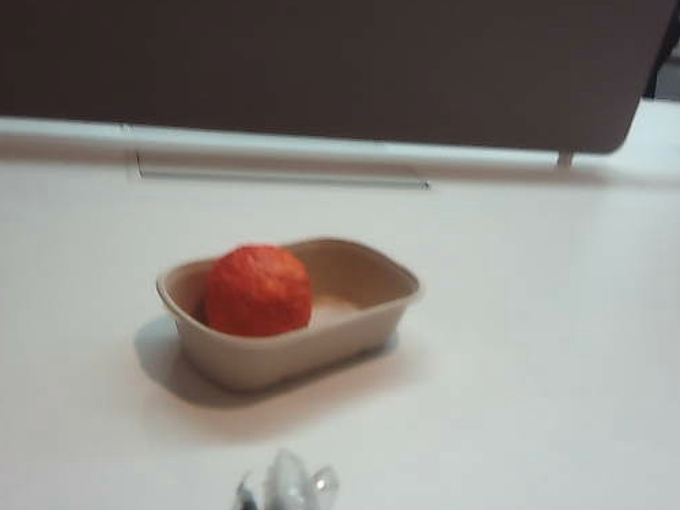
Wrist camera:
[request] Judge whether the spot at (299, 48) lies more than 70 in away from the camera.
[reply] No
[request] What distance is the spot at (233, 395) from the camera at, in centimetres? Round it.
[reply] About 38 cm
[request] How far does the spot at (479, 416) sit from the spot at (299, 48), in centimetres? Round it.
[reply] About 58 cm
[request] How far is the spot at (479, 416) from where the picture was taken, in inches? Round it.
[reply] About 16 in
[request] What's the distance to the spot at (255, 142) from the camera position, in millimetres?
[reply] About 911 mm
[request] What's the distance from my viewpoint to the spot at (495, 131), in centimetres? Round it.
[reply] About 98 cm
